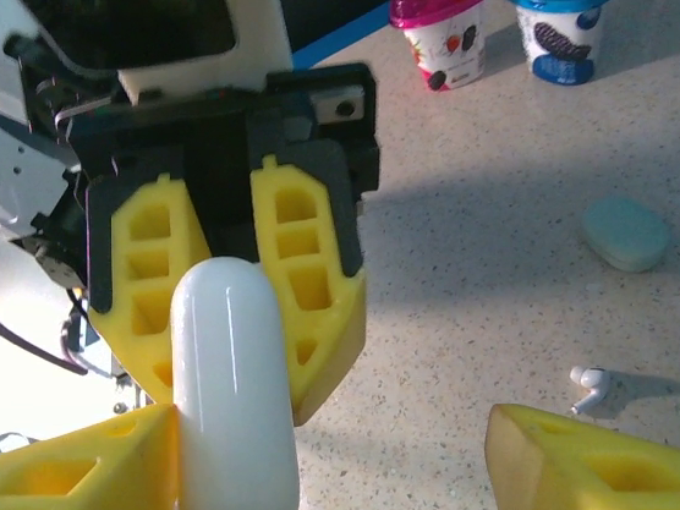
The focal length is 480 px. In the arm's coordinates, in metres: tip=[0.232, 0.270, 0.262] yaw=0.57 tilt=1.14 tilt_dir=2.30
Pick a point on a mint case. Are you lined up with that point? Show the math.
Mint case: at (626, 232)
Spot straight below the gripper: below the picture
Gap right in the picture ~ 0.140 m
Gap up in the picture ~ 0.183 m
Picture right, in the arm's axes = (cos(yaw), sin(yaw)) = (cos(0.57), sin(0.57)) = (0.842, 0.540)
Picture up, in the arm's axes = (-sin(yaw), cos(yaw)) = (-0.540, 0.842)
Move = gap right * picture right + gap up * picture up = 0.140 * (0.842, 0.540) + 0.183 * (-0.540, 0.842) = (0.019, 0.230) m
Target = tip + move = (0.232, 0.270) + (0.019, 0.230) = (0.251, 0.500) m
Distance to move = sqrt(0.019**2 + 0.230**2) = 0.231 m
Lined up (within 0.02 m)? 0.231 >= 0.02, so no
